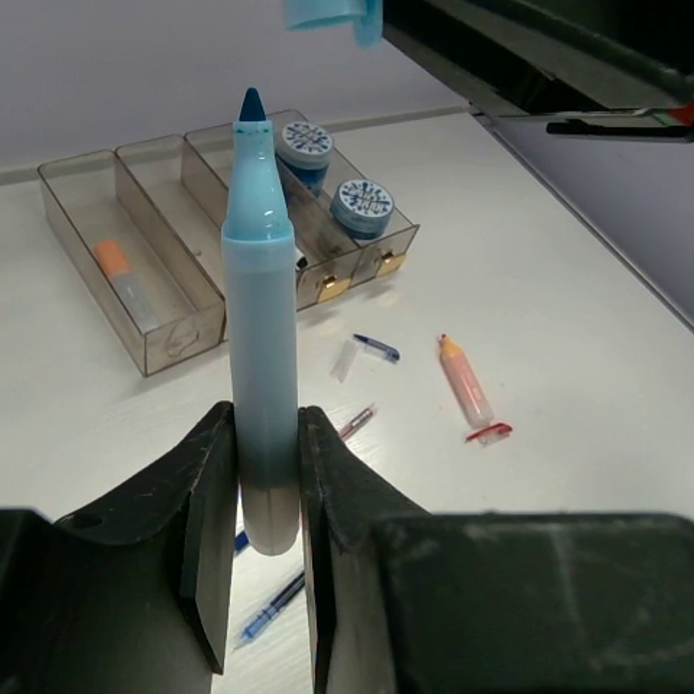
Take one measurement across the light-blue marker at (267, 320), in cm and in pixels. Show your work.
Physical span ≈ 1.4 cm
Endpoints: (228, 323), (295, 319)
Span in the image = √((295 - 228)² + (323 - 319)²) = 67 px
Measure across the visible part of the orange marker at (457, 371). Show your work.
Physical span ≈ 10.1 cm
Endpoints: (440, 337), (485, 426)
Span in the image = √((485 - 440)² + (426 - 337)²) = 100 px
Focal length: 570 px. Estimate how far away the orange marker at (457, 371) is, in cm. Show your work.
Distance from the camera = focal length × physical span / span in the image = 570 × 10.1 / 100 = 57.6 cm
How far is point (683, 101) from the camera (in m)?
0.104
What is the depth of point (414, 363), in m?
0.564
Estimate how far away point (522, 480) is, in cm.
51.2
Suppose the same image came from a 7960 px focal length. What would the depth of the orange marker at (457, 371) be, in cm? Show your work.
Distance from the camera = focal length × physical span / span in the image = 7960 × 10.1 / 100 = 804.0 cm
